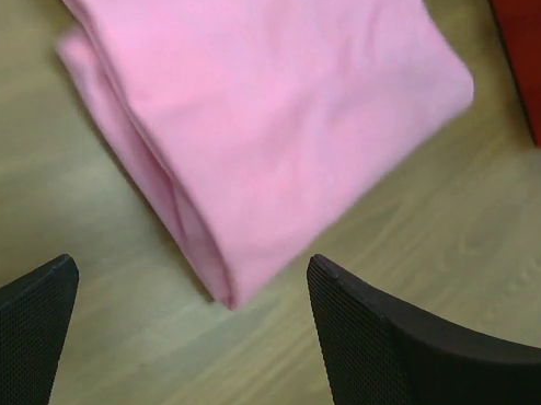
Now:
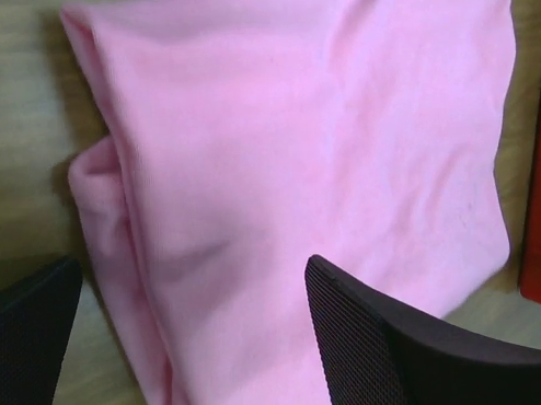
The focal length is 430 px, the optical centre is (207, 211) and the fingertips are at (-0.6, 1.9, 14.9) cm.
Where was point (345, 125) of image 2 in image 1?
out of view
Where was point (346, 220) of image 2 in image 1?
[289, 65]
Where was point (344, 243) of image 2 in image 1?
[293, 85]
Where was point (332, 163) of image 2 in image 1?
[260, 22]
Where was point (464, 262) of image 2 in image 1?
[423, 88]
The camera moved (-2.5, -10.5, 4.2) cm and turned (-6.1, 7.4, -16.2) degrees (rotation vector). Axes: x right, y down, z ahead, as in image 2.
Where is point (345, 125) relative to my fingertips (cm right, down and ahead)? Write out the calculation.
In image 1: out of view, so can't triangulate
Depth by eye ≈ 19.8 cm
Right of the camera = (x - centre x) × depth / focal length = (345 - 207) × 19.8 / 430 = 6.4 cm
Down from the camera = (y - centre y) × depth / focal length = (125 - 211) × 19.8 / 430 = -4.0 cm
Offset = (right, down, depth) - fingertips = (6.4, -4.0, 19.8) - (-0.6, 1.9, 14.9) = (7.0, -5.9, 4.9) cm
Between the fingers? no
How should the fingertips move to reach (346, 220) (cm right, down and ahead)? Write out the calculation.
In image 1: (289, 65)
Lens distortion: small
With the camera's turn undone = (289, 65) rotated by (6.1, -7.4, 16.2) degrees = (280, 38)
Disparity in y = 38 - 220 = -182 px
Pixels from centre = 38 - 211 = -173 px
Depth = (focal length × move down - pixels from centre × move ahead) / disparity = (430 × (-10.5) - (-173) × 4.2) / (-182) = (-4515 - (-726.6)) / (-182) = -3788.4 / (-182) = 20.8 cm
Right of the camera = (x - centre x) × depth / focal length = (346 - 207) × 20.8 / 430 = 6.7 cm
Down from the camera = (y - centre y) × depth / focal length = (220 - 211) × 20.8 / 430 = 0.4 cm
Offset = (right, down, depth) - fingertips = (6.7, 0.4, 20.8) - (-0.6, 1.9, 14.9) = (7.3, -1.5, 5.9) cm
Between the fingers? no
